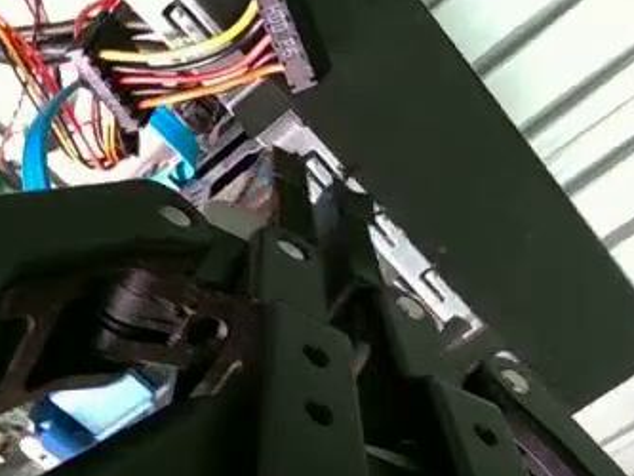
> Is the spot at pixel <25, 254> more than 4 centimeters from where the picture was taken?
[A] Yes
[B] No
A
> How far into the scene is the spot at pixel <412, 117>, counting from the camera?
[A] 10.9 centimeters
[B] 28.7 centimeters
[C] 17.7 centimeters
C
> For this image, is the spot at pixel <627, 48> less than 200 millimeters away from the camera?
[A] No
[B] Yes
A
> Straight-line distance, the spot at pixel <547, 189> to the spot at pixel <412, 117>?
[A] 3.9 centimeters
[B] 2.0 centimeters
A
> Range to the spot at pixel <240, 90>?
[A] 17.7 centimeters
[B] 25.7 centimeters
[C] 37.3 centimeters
A
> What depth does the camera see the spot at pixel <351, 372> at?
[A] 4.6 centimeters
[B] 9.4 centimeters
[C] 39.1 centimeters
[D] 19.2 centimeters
B
